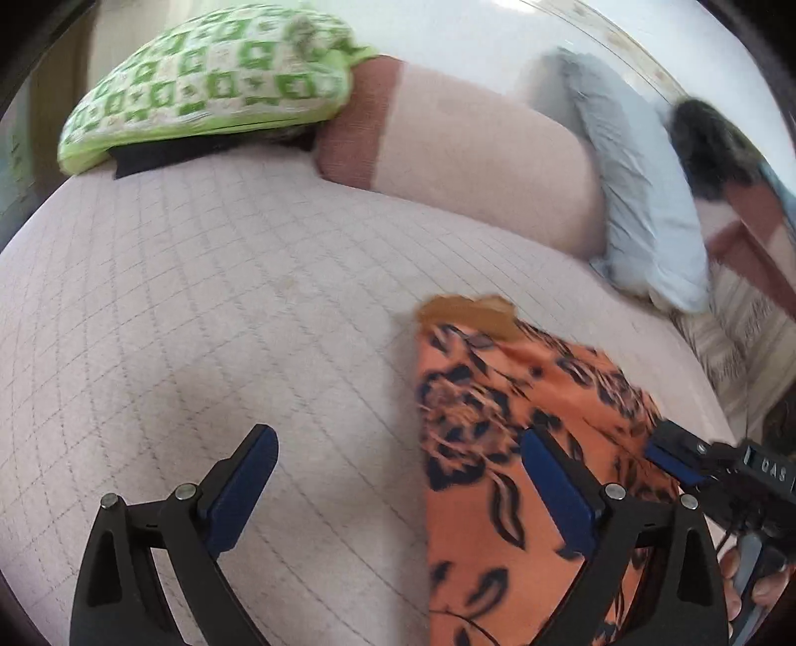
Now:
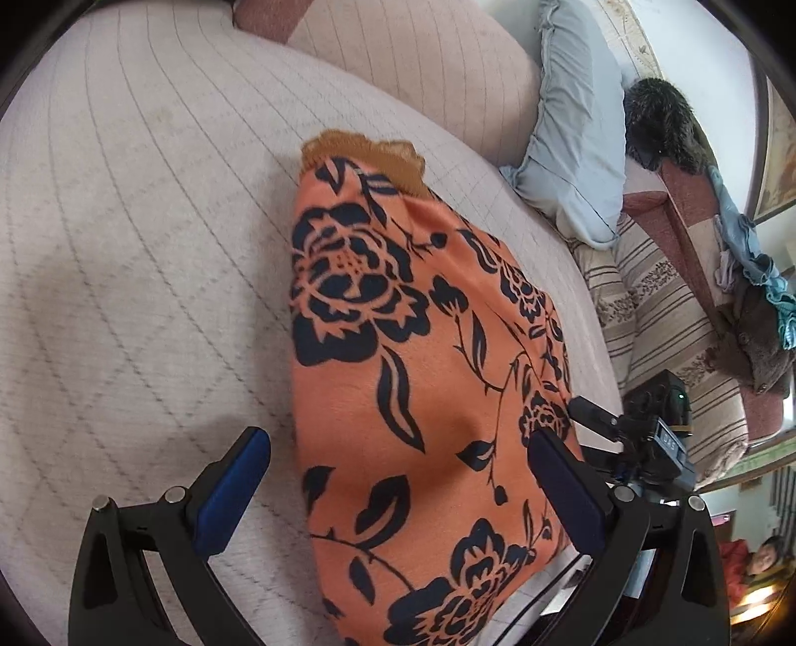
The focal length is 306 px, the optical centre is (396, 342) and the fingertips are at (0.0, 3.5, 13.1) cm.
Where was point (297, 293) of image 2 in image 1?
[425, 439]
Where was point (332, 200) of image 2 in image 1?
[443, 363]
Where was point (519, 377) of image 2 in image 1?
[622, 472]
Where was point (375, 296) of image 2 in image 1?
[484, 436]
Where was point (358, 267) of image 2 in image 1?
[469, 416]
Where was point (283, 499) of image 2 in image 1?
[413, 589]
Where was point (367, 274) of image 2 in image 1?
[476, 421]
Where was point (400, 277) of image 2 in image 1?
[503, 417]
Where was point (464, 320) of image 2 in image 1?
[560, 439]
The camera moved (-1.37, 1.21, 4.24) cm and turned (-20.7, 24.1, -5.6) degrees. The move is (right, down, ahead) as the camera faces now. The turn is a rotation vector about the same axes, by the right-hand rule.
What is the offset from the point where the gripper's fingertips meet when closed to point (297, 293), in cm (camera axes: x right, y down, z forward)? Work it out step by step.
In image 1: (425, 439)
Lens distortion: too large to triangulate
Depth by eye ≈ 11.4 cm
Right of the camera ≈ -3.9 cm
Down from the camera ≈ -1.9 cm
Offset = (right, down, depth) - fingertips = (-3.9, -1.9, 11.4) - (0.0, 3.5, 13.1) = (-3.9, -5.4, -1.7) cm
If I closed now, would that point be between the fingertips? no
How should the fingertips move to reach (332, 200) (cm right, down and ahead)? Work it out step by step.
In image 1: (443, 363)
Lens distortion: too large to triangulate
Depth by eye ≈ 12.4 cm
Right of the camera ≈ -2.9 cm
Down from the camera ≈ -6.4 cm
Offset = (right, down, depth) - fingertips = (-2.9, -6.4, 12.4) - (0.0, 3.5, 13.1) = (-2.9, -9.9, -0.7) cm
If I closed now, would that point be between the fingertips? no
